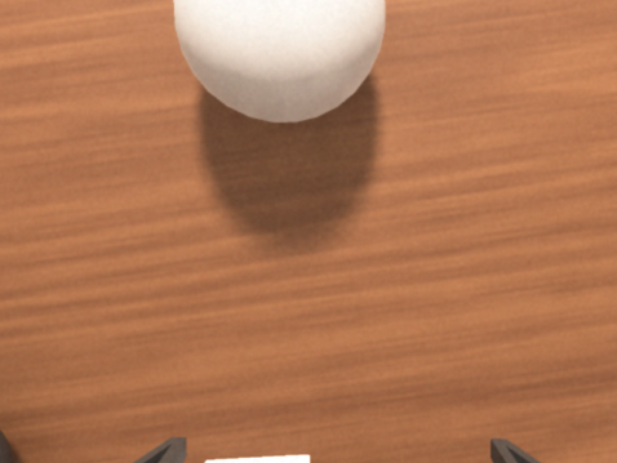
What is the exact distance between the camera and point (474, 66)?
0.17 meters

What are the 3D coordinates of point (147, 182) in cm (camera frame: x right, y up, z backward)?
(-4.9, 1.5, -17.7)

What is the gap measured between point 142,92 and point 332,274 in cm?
7.9

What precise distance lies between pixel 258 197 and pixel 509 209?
78 mm

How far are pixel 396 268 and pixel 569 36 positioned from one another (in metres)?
0.09

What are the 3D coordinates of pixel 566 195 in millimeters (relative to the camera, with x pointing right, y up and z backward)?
(80, 11, -174)

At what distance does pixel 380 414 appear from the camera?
18.6cm

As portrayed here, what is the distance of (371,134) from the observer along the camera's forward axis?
17.3 centimetres

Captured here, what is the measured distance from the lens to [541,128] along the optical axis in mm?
171

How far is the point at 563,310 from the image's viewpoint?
180 mm

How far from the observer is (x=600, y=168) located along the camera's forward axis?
173 mm

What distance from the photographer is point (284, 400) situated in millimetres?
186

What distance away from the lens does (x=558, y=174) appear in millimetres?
173

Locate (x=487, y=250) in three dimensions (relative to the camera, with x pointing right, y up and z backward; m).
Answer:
(0.056, -0.006, -0.177)

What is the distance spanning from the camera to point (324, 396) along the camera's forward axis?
186mm
